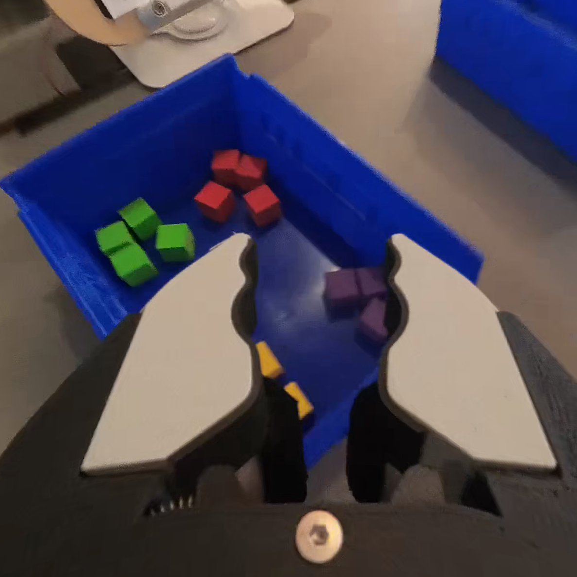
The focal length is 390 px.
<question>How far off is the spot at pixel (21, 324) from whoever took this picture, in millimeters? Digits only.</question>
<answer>374</answer>
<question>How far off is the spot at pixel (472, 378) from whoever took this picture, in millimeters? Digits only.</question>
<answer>73</answer>
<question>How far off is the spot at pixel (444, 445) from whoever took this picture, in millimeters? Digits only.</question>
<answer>63</answer>
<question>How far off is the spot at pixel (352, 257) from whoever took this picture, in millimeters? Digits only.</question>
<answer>361</answer>
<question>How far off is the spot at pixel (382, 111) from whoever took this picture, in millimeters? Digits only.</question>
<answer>433</answer>
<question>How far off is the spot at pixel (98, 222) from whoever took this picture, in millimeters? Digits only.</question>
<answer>376</answer>
